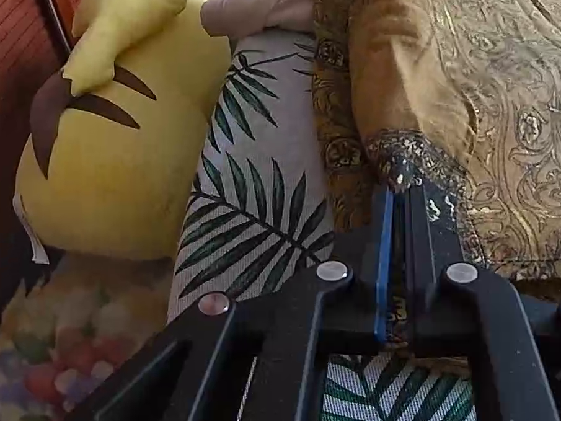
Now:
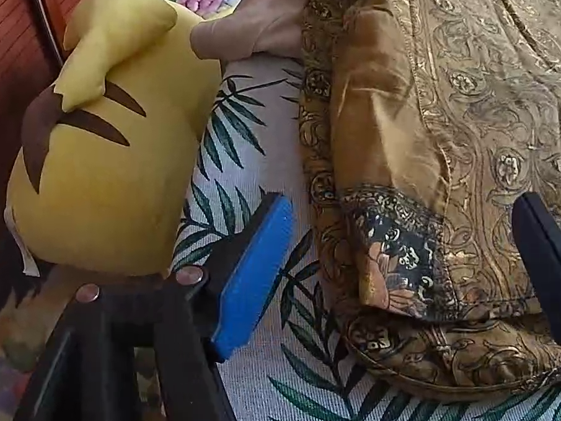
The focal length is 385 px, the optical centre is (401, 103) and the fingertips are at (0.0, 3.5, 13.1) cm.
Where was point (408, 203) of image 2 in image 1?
[436, 151]
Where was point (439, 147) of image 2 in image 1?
[465, 96]
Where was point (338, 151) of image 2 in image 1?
[358, 105]
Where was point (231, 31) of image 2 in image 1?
[243, 5]
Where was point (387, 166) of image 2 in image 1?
[412, 112]
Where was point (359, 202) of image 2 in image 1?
[384, 149]
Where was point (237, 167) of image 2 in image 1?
[249, 140]
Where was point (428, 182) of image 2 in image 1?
[456, 130]
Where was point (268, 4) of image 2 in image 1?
out of view
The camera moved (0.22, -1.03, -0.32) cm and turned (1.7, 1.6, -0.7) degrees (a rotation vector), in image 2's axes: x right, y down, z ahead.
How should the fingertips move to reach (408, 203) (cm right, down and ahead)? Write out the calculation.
In image 1: (436, 151)
Lens distortion: too large to triangulate
Depth ≈ 15.4 cm
Right of the camera = (x − centre x) × depth ÷ focal length = (408 − 401) × 15.4 ÷ 385 = 0.3 cm
Down from the camera = (y − centre y) × depth ÷ focal length = (203 − 103) × 15.4 ÷ 385 = 4.0 cm
Offset = (right, down, depth) − fingertips = (0.3, 4.0, 15.4) − (0.0, 3.5, 13.1) = (0.3, 0.5, 2.3) cm
Is that point where the fingertips would close? no
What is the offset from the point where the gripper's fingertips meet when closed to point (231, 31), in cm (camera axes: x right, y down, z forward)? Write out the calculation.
In image 1: (243, 5)
Lens distortion: too large to triangulate
Depth ≈ 22.7 cm
Right of the camera ≈ -10.9 cm
Down from the camera ≈ -4.6 cm
Offset = (right, down, depth) − fingertips = (-10.9, -4.6, 22.7) − (0.0, 3.5, 13.1) = (-10.9, -8.1, 9.6) cm
Is that point where the fingertips would close? no
